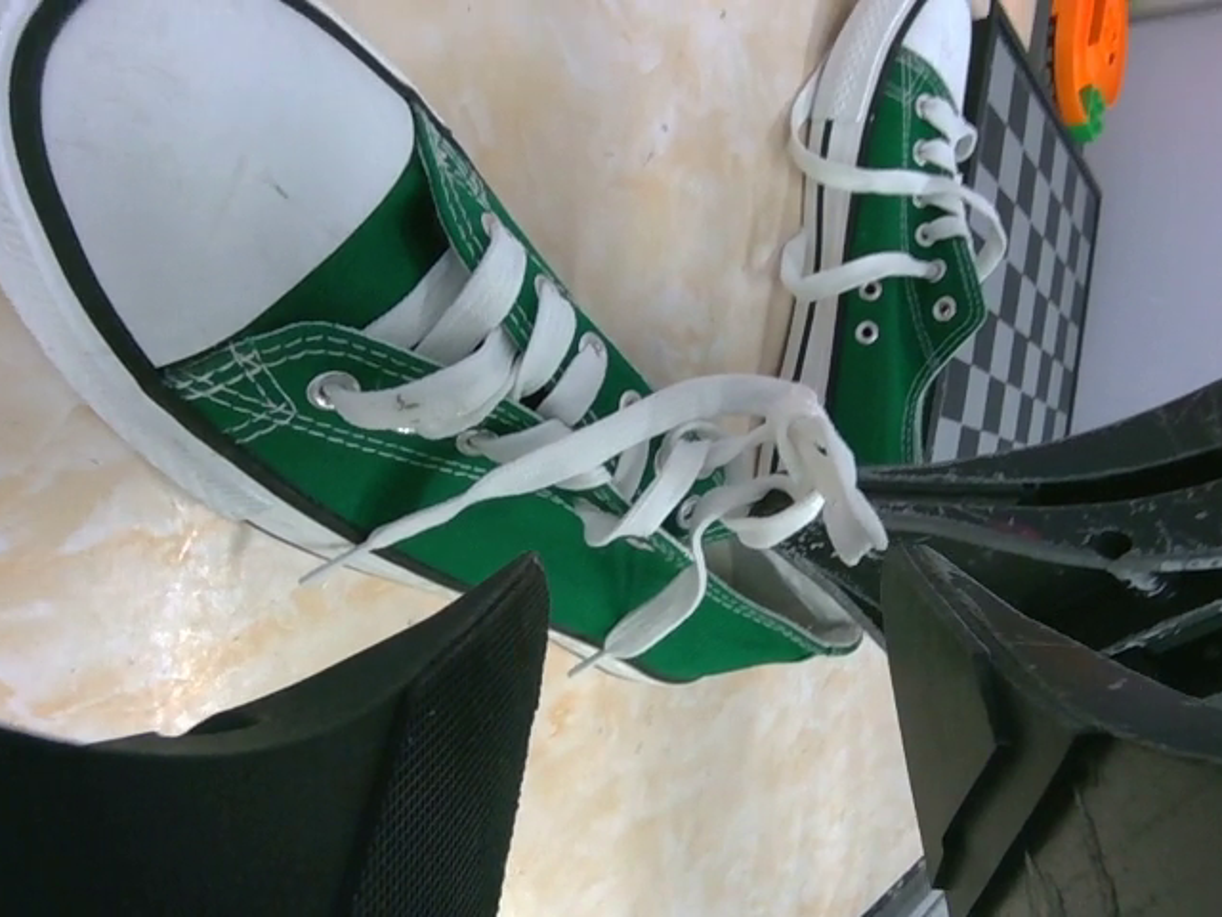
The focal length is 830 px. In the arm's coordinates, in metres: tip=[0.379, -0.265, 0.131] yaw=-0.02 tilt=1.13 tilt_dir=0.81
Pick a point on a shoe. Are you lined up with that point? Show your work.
Shoe: pixel (293, 300)
Going straight down, the gripper lands at: (459, 516)
Error right in the picture ≈ -0.039 m
Error up in the picture ≈ 0.047 m
Picture right, in the arm's axes = (cos(yaw), sin(yaw)) = (cos(-0.02), sin(-0.02)) = (1.000, -0.020)
Picture up, in the arm's axes = (-sin(yaw), cos(yaw)) = (0.020, 1.000)
Move = error right × picture right + error up × picture up = -0.039 × (1.000, -0.020) + 0.047 × (0.020, 1.000) = (-0.038, 0.048) m
Goal = tip + move = (0.379, -0.265) + (-0.038, 0.048) = (0.341, -0.217) m
Distance to move = √((-0.038)² + 0.048²) = 0.061 m
Lined up (within 0.02 m)? 0.061 ≥ 0.02, so no
